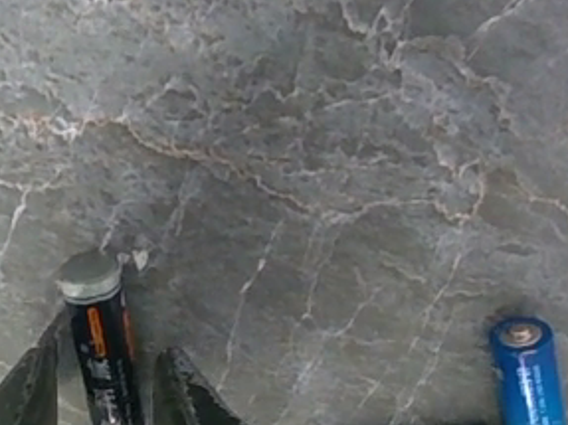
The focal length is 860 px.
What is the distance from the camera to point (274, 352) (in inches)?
6.09

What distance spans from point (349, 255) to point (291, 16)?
0.138 ft

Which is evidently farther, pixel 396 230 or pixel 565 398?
pixel 565 398

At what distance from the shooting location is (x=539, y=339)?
155 millimetres

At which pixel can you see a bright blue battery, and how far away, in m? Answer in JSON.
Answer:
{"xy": [533, 412], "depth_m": 0.159}

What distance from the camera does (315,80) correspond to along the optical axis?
5.30 inches

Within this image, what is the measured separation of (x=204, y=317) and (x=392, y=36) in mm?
55

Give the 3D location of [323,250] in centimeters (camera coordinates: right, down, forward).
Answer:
(0.6, 0.6, 14.8)

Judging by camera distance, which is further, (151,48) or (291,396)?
(291,396)

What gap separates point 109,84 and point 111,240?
26 millimetres

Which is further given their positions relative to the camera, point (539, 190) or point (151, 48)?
point (539, 190)

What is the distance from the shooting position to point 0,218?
0.13 metres

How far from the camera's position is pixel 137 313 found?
14.5 centimetres

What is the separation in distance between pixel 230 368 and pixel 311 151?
0.04 metres

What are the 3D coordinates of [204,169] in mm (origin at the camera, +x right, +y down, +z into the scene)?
(-13, -7, 137)

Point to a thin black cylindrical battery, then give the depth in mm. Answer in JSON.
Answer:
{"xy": [103, 392], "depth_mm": 143}

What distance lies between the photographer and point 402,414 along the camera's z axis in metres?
0.17

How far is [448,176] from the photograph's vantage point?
0.15m

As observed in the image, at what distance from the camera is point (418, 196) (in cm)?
14.7
